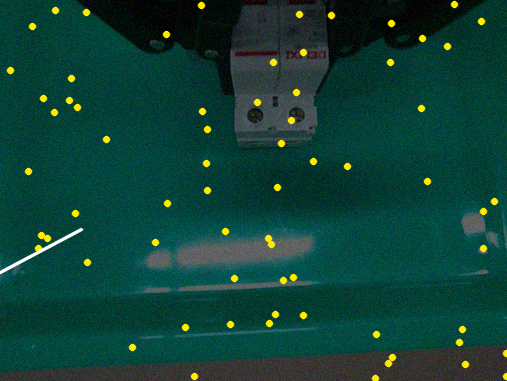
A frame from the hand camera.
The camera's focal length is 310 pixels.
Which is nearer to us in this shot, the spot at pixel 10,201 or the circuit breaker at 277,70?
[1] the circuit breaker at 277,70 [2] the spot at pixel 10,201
1
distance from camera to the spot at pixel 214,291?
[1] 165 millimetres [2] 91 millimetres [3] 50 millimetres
1
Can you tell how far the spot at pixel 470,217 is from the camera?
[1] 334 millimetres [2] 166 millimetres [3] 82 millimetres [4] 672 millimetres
2
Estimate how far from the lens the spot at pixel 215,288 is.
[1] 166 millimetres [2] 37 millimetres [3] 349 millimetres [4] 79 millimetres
1
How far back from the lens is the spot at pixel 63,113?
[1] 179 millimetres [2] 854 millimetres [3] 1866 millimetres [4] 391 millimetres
1
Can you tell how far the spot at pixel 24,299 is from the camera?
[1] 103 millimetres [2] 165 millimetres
2
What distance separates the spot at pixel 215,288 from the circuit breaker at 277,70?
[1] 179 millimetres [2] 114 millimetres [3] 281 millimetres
2
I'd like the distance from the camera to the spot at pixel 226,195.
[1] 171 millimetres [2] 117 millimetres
1
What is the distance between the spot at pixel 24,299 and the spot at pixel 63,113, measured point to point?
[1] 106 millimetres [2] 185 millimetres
1
